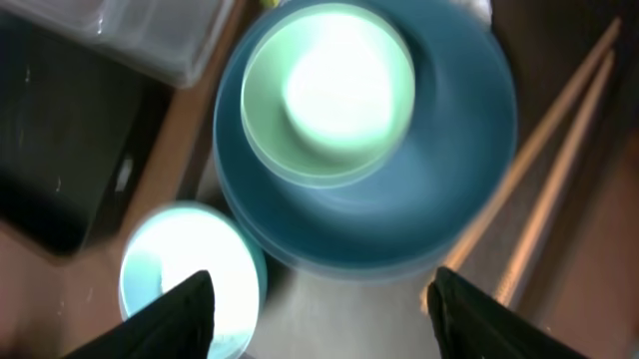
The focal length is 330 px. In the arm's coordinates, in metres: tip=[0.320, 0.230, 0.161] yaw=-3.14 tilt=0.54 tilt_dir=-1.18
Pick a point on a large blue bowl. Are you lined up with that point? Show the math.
Large blue bowl: pixel (373, 227)
Where the gripper would land: (363, 237)
Error right in the image ≈ 0.008 m
Error up in the image ≈ 0.008 m
Image right, in the arm's axes = (cos(yaw), sin(yaw)) = (cos(-3.14), sin(-3.14)) = (-1.000, -0.002)
Image up, in the arm's axes = (-sin(yaw), cos(yaw)) = (0.002, -1.000)
Move = error right × image right + error up × image up = 0.008 × (-1.000, -0.002) + 0.008 × (0.002, -1.000) = (-0.008, -0.008) m
New position = tip + move = (0.320, 0.230) + (-0.008, -0.008) = (0.312, 0.222) m
Distance to move = √((-0.008)² + (-0.008)²) = 0.011 m
Lined up (within 0.02 m)? 0.011 < 0.02, so yes
